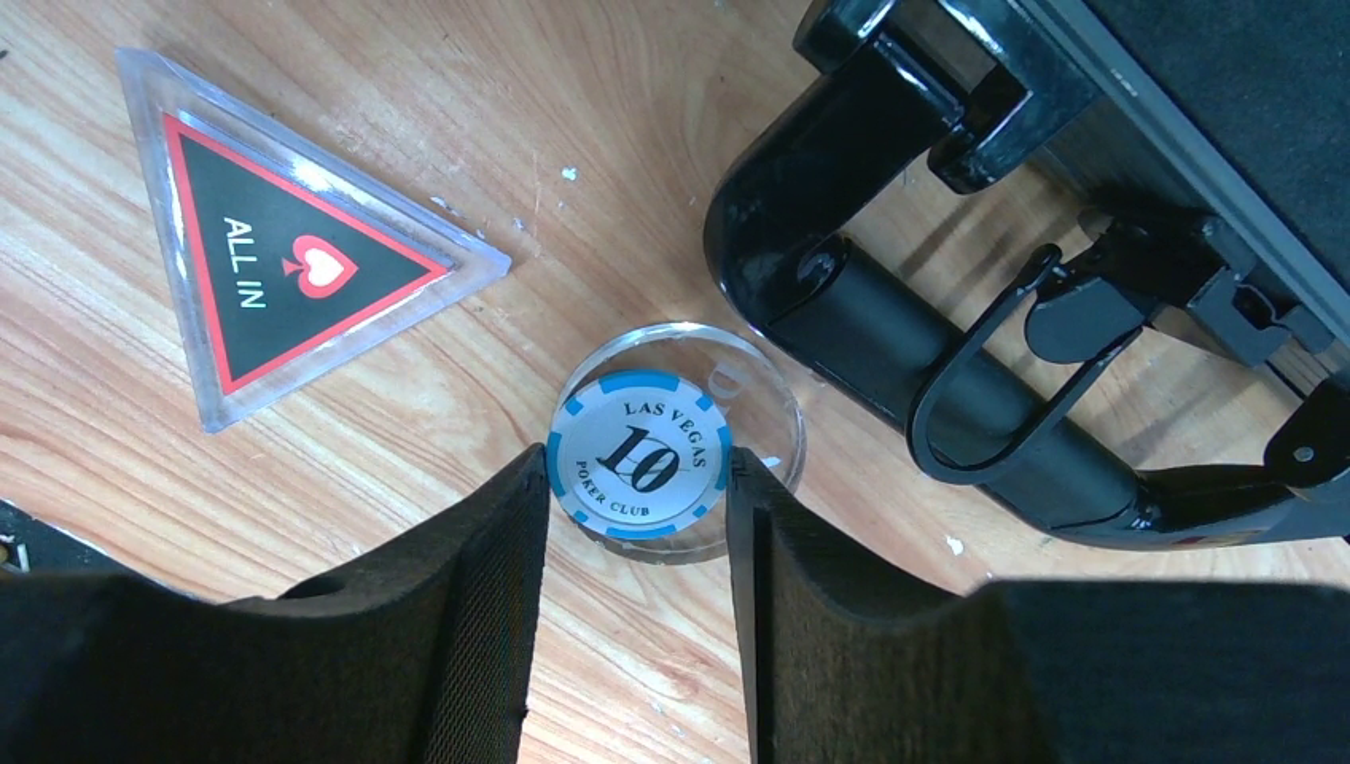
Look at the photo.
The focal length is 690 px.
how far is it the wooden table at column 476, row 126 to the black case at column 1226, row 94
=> About 117 millimeters
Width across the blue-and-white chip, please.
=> About 36 millimeters
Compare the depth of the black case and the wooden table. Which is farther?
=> The wooden table
